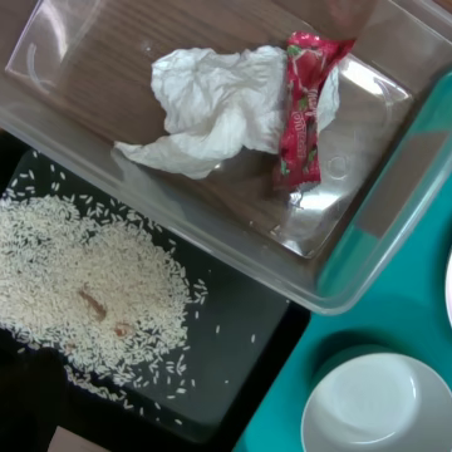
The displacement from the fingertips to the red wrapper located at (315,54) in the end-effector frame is 1.5 inches right, 2.2 inches up and 9.8 inches forward.
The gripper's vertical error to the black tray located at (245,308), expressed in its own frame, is 5.5 inches down.
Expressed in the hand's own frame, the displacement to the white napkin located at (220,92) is 1.2 inches left, 1.2 inches up and 9.0 inches forward.
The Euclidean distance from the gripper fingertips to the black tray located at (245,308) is 9.9 inches.
